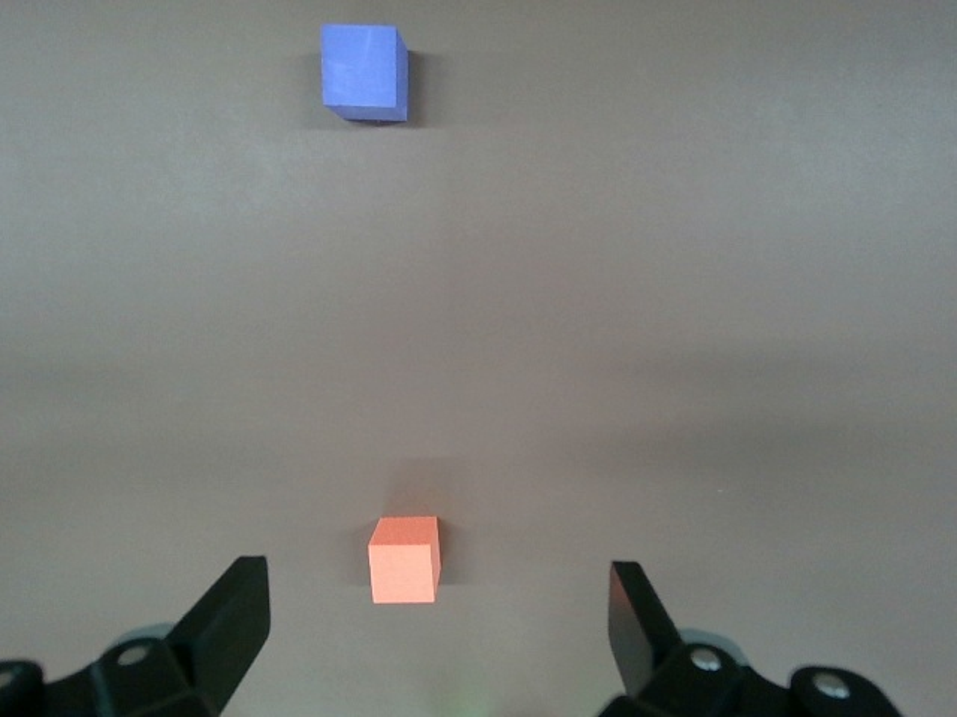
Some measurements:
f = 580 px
Question: According to the camera on the gripper, do we move up or down to point at the blue block seen at column 364, row 56?
Answer: Up.

Question: Looking at the image, how far left or right of the fingertips is the orange block seen at column 404, row 545?
Answer: Left: 6.0 centimetres.

Question: Compute the distance along the gripper's forward axis from the finger tips to the blue block seen at column 364, row 56.
Answer: 31.9 centimetres.

Question: How far is the orange block seen at column 404, row 545 beyond where the jaws currently end, along the gripper axis?
Answer: 37.0 centimetres.

Question: Should you shift left or right to be lined up with the blue block seen at column 364, row 56?
Answer: Left.

